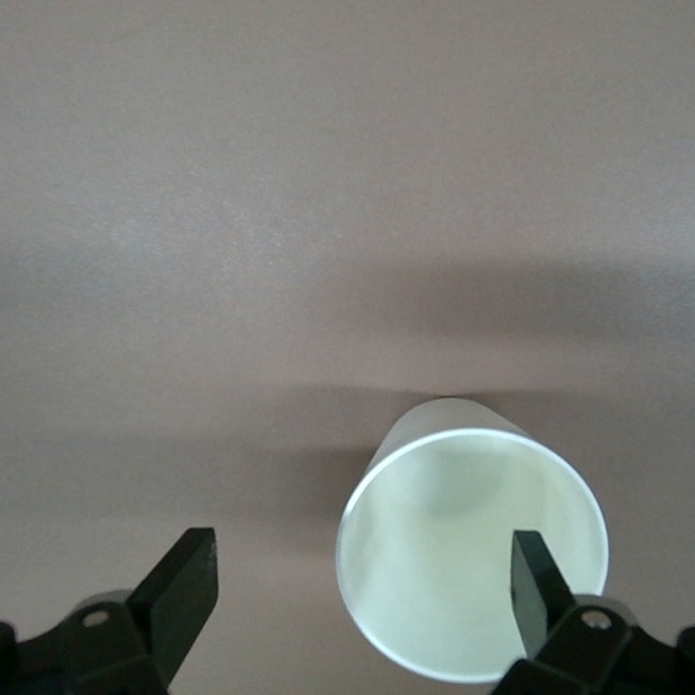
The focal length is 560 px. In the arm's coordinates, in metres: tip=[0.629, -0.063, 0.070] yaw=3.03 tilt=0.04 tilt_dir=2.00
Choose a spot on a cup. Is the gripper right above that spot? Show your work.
Cup: at (456, 478)
Where the gripper would land: (365, 541)
Offset right in the image ≈ 0.036 m
Offset up in the image ≈ 0.000 m
Image right, in the arm's axes = (cos(yaw), sin(yaw)) = (cos(3.03), sin(3.03)) = (-0.994, 0.111)
Image up, in the arm's axes = (-sin(yaw), cos(yaw)) = (-0.111, -0.994)
Move = offset right * image right + offset up * image up = 0.036 * (-0.994, 0.111) + 0.000 * (-0.111, -0.994) = (-0.036, 0.004) m
New position = tip + move = (0.629, -0.063) + (-0.036, 0.004) = (0.593, -0.059) m
Distance to move = sqrt((-0.036)^2 + 0.004^2) = 0.036 m
Lined up (within 0.02 m)? 0.036 >= 0.02, so no
